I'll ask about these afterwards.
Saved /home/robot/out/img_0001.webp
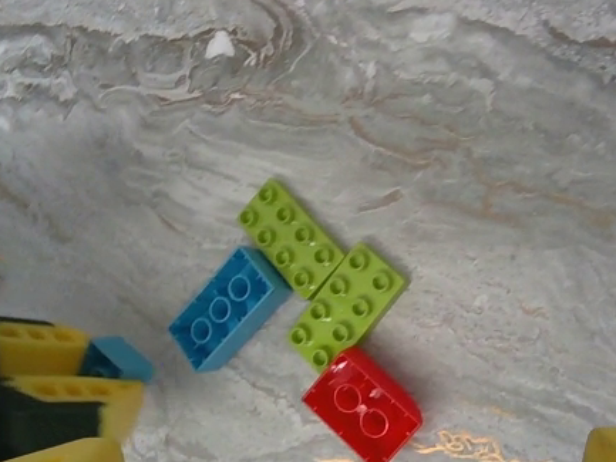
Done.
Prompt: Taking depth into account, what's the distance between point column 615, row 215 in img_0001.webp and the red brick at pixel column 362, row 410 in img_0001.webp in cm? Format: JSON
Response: {"answer_cm": 13.9}

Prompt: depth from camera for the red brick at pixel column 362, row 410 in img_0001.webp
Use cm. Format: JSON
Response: {"answer_cm": 24.6}

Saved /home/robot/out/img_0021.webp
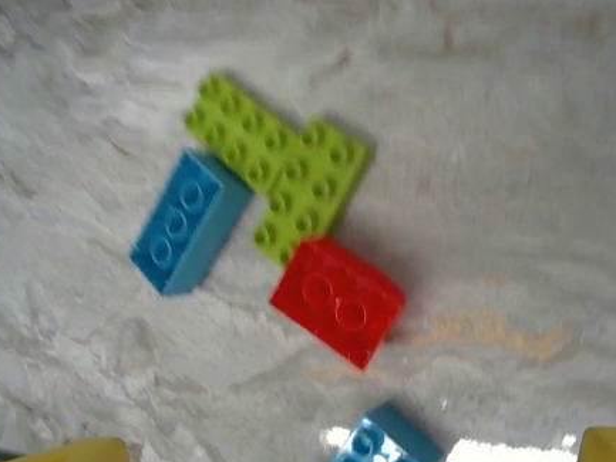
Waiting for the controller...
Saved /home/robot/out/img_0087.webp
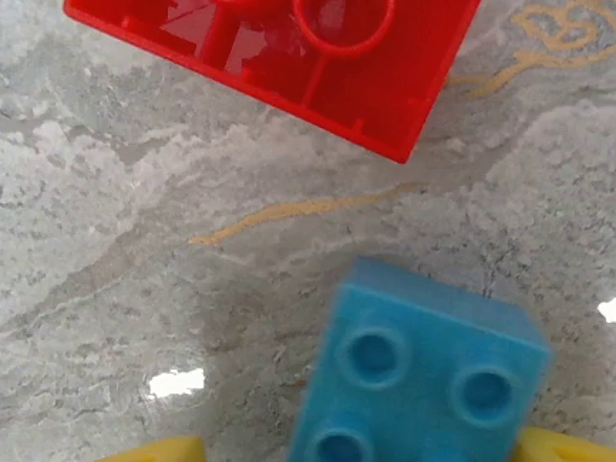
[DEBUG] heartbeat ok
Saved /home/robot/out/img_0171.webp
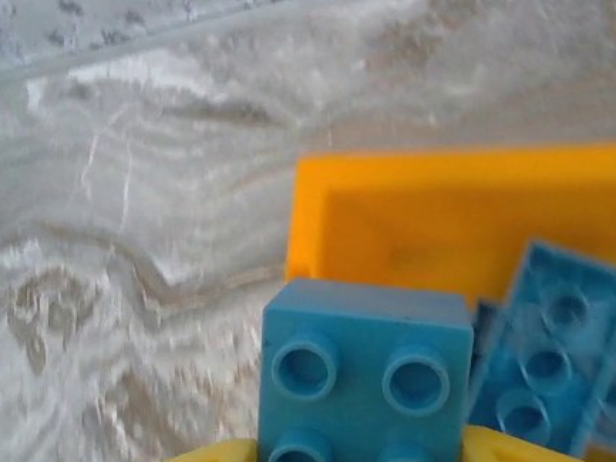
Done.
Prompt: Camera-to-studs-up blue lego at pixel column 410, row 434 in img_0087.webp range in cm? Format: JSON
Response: {"answer_cm": 8.0}

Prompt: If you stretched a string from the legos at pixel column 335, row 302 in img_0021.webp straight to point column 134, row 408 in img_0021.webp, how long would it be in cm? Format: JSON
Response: {"answer_cm": 15.9}

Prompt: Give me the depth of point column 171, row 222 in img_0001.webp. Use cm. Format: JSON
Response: {"answer_cm": 34.4}

